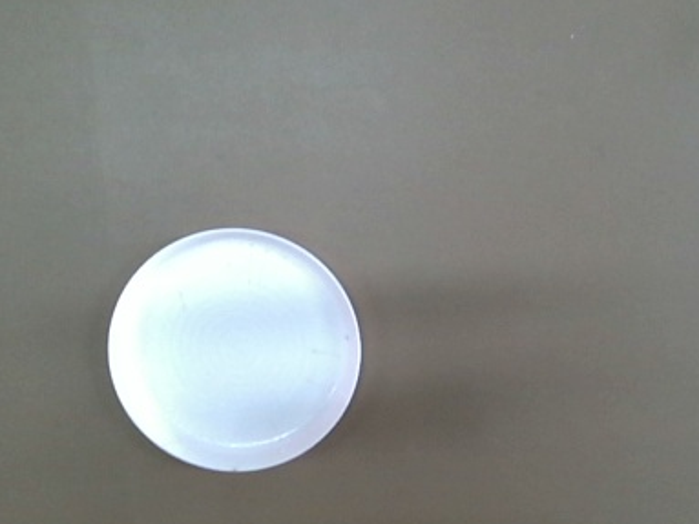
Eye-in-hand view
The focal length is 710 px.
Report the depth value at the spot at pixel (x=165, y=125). The depth is 20.5 inches.
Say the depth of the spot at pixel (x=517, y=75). Estimated at 21.0 inches.
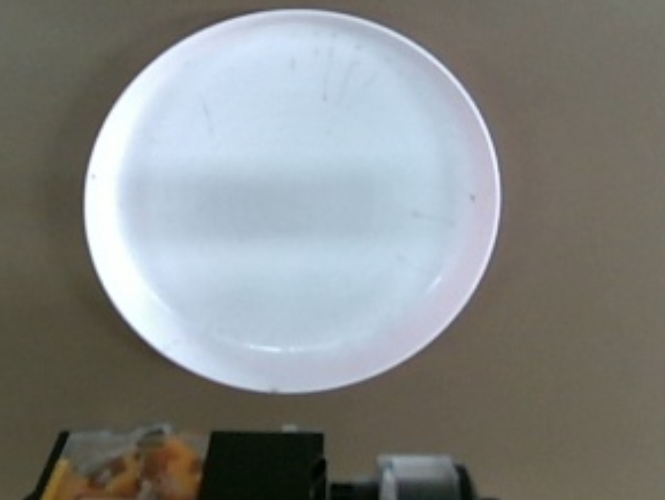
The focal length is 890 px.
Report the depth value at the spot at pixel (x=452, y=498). The depth is 5.3 inches.
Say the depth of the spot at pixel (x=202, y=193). Estimated at 15.9 inches.
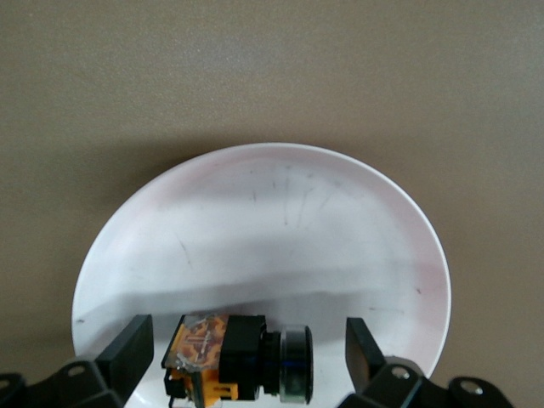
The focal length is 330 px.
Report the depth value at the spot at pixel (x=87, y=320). The depth is 6.1 inches.
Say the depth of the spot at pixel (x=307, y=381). Estimated at 5.8 inches.
